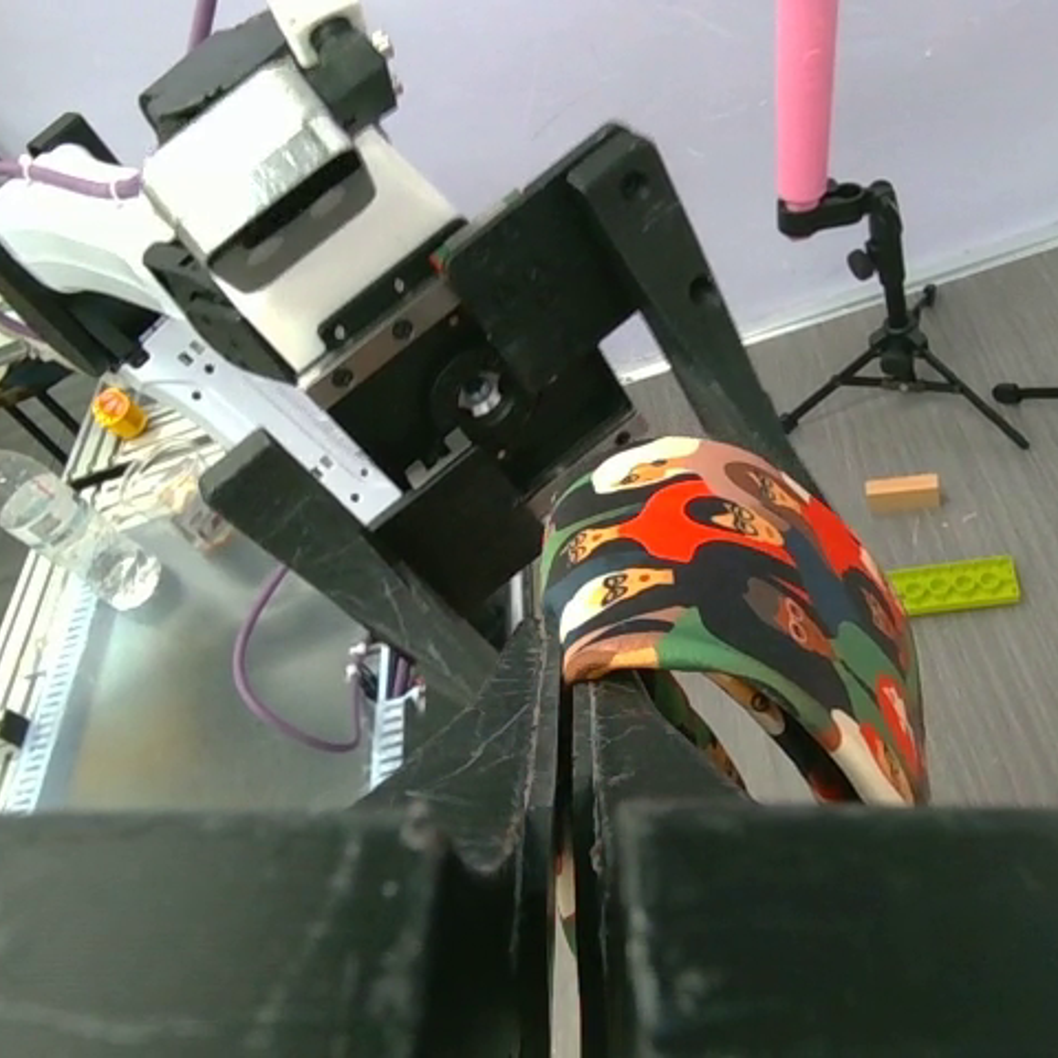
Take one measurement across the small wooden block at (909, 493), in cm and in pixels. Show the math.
Physical size: about 5.0 cm
Opposite edges: (867, 498), (940, 490)
Size in the image = sqrt((940 - 867)^2 + (498 - 490)^2) = 73 px
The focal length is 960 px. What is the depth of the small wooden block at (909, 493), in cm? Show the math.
Depth = focal length * physical size / size in the image = 960 * 5.0 / 73 = 65.8 cm
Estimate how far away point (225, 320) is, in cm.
35.4
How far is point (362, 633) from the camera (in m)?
0.813
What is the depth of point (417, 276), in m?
0.248
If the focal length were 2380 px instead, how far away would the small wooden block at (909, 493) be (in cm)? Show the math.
Depth = focal length * physical size / size in the image = 2380 * 5.0 / 73 = 163.0 cm
